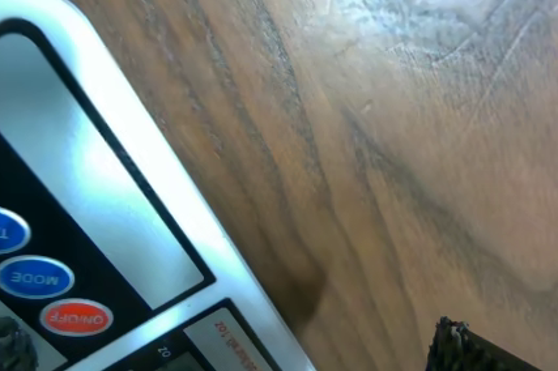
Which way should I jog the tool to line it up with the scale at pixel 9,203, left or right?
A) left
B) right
A
